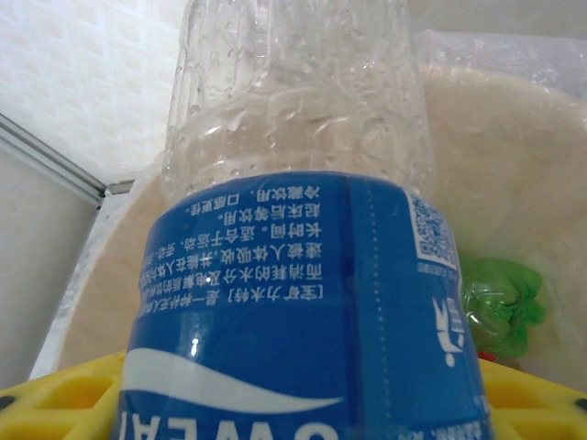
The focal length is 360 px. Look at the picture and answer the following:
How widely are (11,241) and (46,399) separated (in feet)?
2.448

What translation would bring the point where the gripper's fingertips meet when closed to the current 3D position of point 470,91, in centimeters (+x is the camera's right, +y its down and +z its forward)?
(7.8, -9.5, 6.6)

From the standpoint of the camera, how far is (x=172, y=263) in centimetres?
6.4

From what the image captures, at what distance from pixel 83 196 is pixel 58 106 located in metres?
0.257

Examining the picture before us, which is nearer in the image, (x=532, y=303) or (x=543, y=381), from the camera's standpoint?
(x=543, y=381)

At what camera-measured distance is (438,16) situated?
36.3 cm

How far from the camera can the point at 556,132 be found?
14.1cm

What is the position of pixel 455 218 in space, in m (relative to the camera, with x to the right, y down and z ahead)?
(0.114, -0.003, 0.254)

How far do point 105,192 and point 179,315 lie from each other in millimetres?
821

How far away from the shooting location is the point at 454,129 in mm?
183

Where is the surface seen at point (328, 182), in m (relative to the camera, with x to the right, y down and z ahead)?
(0.006, -0.007, 0.061)

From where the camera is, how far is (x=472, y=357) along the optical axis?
0.203ft

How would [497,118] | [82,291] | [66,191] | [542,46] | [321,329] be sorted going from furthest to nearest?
[66,191] > [82,291] > [497,118] > [542,46] > [321,329]

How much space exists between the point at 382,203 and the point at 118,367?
63mm

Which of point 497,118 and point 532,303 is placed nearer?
point 497,118

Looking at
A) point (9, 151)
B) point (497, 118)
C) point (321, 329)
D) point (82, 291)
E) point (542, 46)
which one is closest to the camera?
point (321, 329)

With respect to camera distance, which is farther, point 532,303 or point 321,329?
point 532,303

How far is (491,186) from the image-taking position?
0.202 m

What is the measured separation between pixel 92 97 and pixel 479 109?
1.837 ft

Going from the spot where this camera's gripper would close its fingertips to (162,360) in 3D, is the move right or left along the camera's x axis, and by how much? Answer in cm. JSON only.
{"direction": "left", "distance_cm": 2.1}

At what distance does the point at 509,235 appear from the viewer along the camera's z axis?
0.717ft

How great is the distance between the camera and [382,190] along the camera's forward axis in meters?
0.064

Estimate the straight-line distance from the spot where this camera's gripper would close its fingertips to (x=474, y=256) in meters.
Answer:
0.211

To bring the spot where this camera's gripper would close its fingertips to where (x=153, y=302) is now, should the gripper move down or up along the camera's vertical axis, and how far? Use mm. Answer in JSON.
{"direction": "up", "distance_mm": 22}

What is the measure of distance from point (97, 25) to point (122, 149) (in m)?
0.269

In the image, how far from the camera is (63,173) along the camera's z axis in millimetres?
724

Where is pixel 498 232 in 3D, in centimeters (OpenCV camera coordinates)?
(12.9, 0.6, 22.6)
